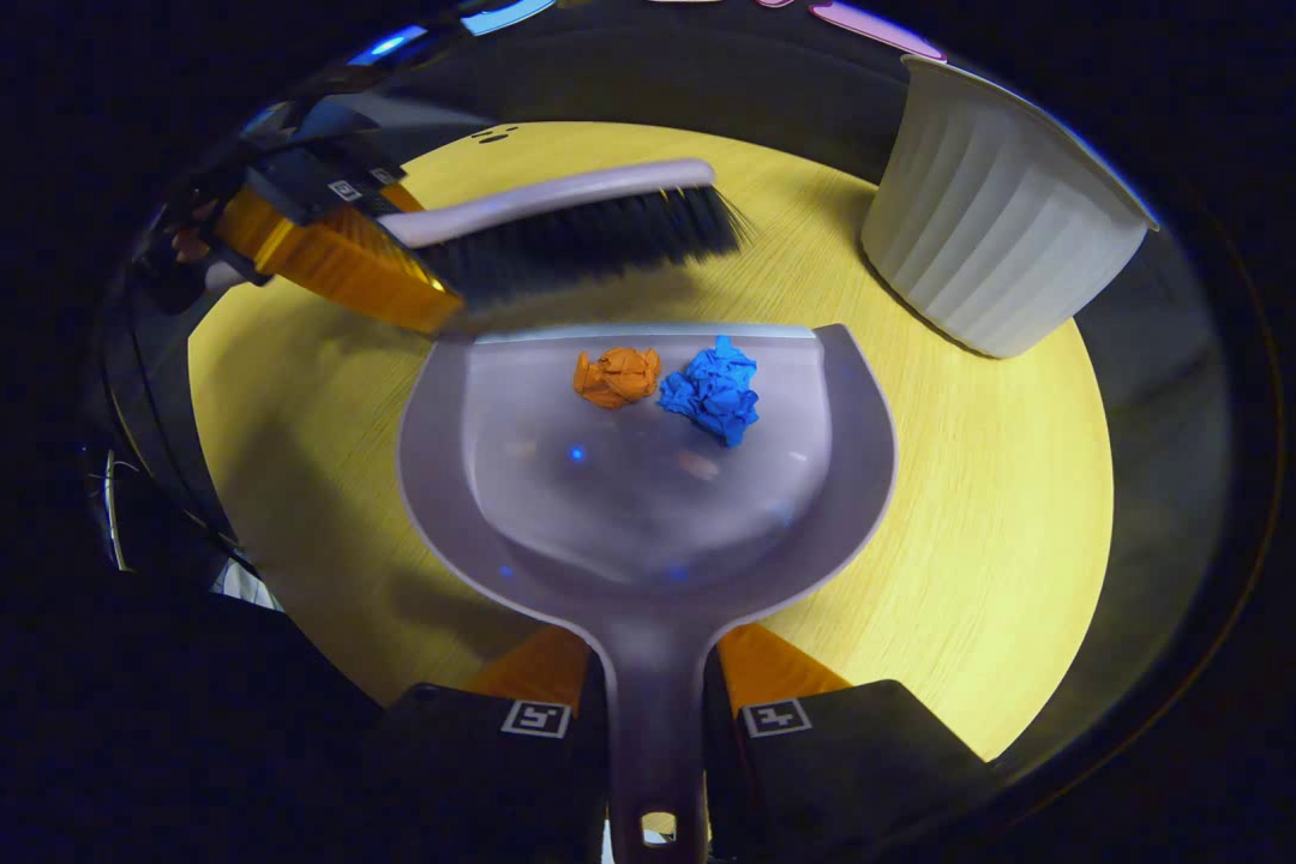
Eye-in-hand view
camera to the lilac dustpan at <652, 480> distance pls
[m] 0.165 meters.
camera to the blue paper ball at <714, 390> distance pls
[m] 0.165 meters.
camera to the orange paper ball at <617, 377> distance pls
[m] 0.164 meters.
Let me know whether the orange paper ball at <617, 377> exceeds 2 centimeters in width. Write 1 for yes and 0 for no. 1
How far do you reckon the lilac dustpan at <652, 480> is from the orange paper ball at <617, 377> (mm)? 52 millimeters.
